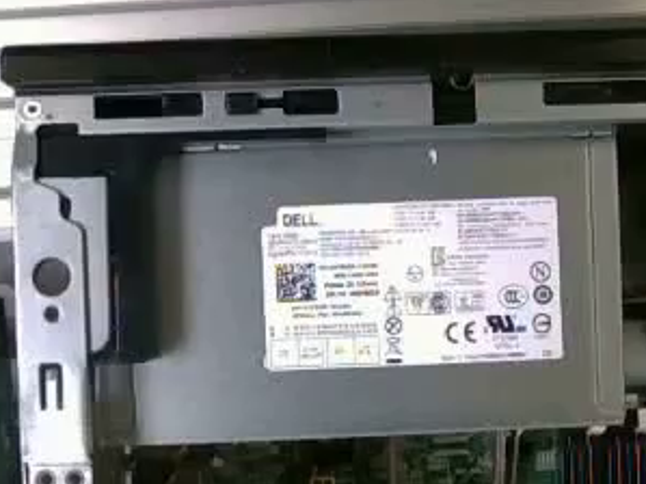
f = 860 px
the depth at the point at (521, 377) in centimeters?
The range from the camera to the point at (521, 377) is 22.3 cm.
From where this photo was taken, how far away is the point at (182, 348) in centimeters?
Relative to the camera, the point at (182, 348) sits at a depth of 22.0 cm.
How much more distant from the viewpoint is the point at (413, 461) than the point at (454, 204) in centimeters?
From the viewpoint, the point at (413, 461) is farther than the point at (454, 204) by approximately 13.4 cm.
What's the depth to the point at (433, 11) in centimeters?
The range from the camera to the point at (433, 11) is 38.7 cm.
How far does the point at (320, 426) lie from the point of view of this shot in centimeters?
The camera's distance to the point at (320, 426) comes out to 22.0 cm.
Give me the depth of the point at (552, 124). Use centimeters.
From the lens, the point at (552, 124) is about 22.2 cm away.
